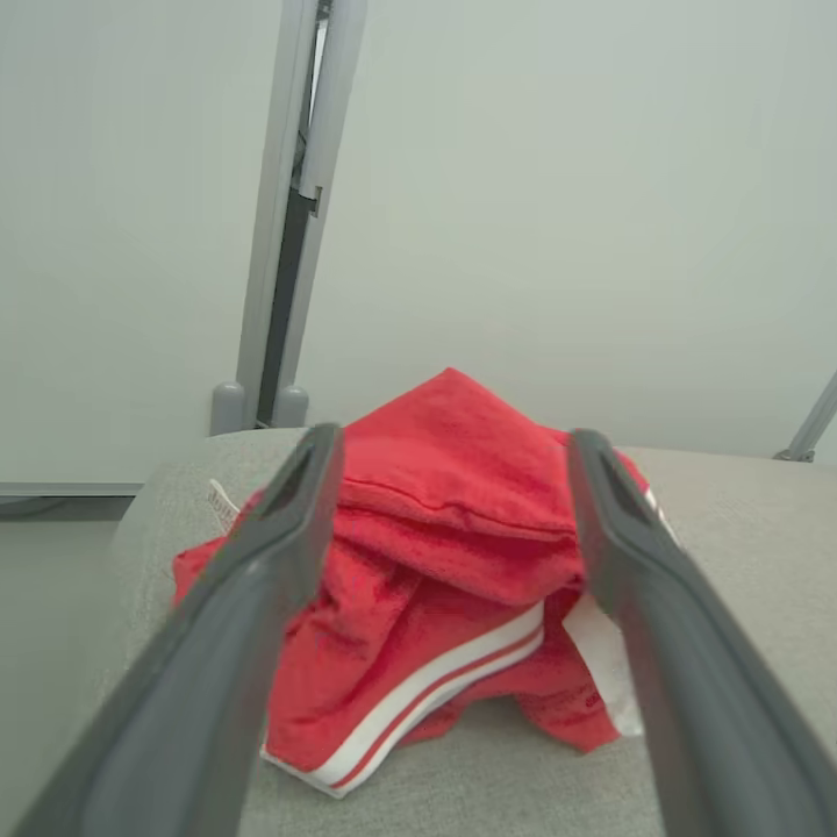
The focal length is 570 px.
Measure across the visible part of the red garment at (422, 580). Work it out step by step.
Physical size ≈ 15.7 cm
Opposite edges: (390, 403), (449, 728)
Size in pixels = √((449 - 390)² + (728 - 403)²) = 330 px
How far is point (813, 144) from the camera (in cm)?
82.6
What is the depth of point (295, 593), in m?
0.083
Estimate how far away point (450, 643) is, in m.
0.227
